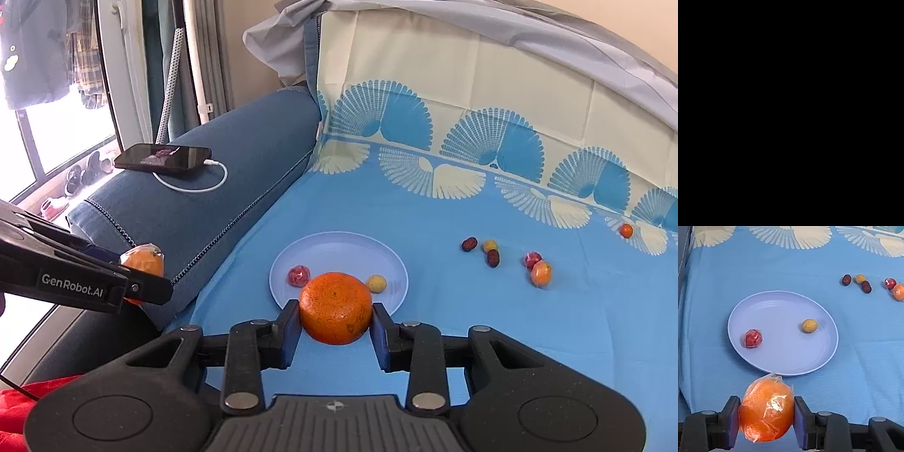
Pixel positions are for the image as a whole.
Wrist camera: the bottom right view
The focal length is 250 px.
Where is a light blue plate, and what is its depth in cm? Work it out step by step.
Position in the image: (808, 353)
Endpoints: (727, 333), (838, 333)
Size in pixels = 838 − 727 = 111 px
True size ≈ 20.2 cm
Depth = focal length × true size ÷ size in pixels = 250 × 20.2 ÷ 111 = 45.5 cm
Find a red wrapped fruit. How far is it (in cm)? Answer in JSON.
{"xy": [753, 339], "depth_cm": 42.4}
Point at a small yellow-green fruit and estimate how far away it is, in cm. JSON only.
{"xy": [809, 325], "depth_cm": 45.9}
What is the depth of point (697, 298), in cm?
49.5
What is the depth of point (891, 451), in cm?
6.8
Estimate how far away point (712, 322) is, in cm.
46.2
